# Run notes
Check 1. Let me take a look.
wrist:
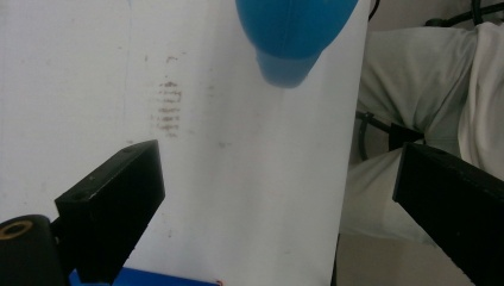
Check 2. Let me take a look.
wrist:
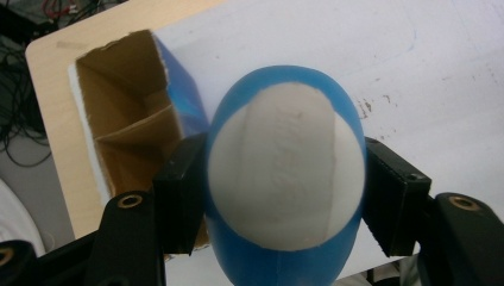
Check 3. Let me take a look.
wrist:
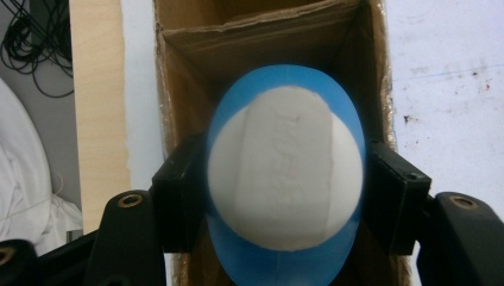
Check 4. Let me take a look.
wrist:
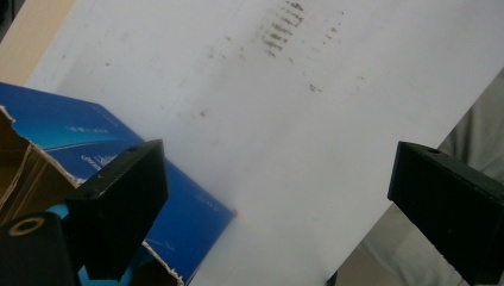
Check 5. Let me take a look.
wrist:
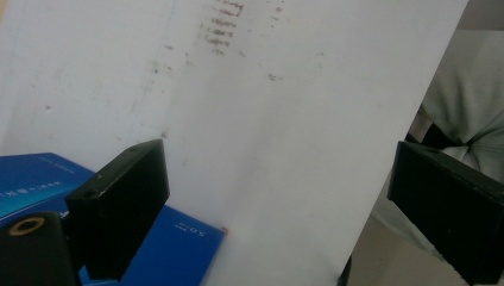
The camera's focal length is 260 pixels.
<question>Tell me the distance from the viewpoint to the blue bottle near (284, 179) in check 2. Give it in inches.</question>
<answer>Roughly 2.7 inches.</answer>
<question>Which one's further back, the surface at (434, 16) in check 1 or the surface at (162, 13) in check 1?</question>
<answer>The surface at (434, 16) in check 1 sits farther back.</answer>
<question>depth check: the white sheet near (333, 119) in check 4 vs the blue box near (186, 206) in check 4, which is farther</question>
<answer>That's the white sheet.</answer>
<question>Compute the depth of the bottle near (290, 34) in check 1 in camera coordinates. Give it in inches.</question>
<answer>3.9 inches, roughly.</answer>
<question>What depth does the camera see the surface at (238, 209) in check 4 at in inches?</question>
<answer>Around 13.3 inches.</answer>
